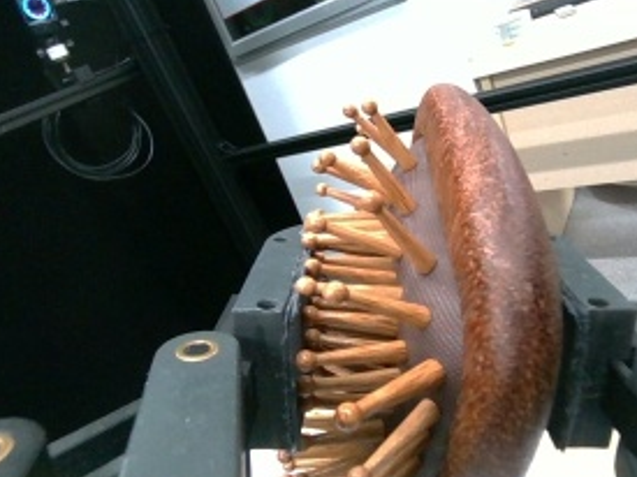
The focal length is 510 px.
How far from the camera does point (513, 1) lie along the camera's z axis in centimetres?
148.4

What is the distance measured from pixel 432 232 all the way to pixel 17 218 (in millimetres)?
1384

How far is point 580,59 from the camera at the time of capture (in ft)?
3.347

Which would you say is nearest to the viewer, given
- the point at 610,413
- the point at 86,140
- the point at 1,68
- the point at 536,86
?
the point at 610,413

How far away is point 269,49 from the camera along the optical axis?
4.907 feet

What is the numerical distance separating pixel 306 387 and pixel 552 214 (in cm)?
167.5

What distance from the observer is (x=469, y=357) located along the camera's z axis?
2.59 inches

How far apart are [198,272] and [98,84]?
0.598m

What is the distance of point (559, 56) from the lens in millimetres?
1039

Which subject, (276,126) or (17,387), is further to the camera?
(276,126)

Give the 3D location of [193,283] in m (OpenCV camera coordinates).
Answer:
(-0.381, 0.139, 1.597)

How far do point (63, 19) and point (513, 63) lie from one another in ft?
3.553

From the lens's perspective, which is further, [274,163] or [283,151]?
[274,163]

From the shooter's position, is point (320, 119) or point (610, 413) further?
point (320, 119)

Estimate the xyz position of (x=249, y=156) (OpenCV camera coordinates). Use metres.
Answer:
(-0.188, -0.228, 1.415)

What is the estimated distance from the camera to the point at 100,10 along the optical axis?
132.9cm

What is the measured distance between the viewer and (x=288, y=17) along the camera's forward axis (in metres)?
1.397

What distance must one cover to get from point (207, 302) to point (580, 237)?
1242 millimetres

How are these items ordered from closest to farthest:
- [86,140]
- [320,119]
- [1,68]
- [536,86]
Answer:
[536,86] → [1,68] → [86,140] → [320,119]

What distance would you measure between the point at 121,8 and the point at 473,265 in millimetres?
1437

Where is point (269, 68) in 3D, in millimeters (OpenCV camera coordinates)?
(-143, -514, 1532)

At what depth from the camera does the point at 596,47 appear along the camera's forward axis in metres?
0.982

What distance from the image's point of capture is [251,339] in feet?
0.259
